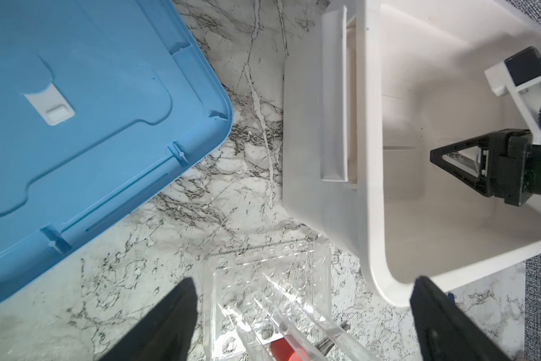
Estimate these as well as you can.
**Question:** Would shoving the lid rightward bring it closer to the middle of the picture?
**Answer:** yes

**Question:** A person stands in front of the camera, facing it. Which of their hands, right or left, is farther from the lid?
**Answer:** left

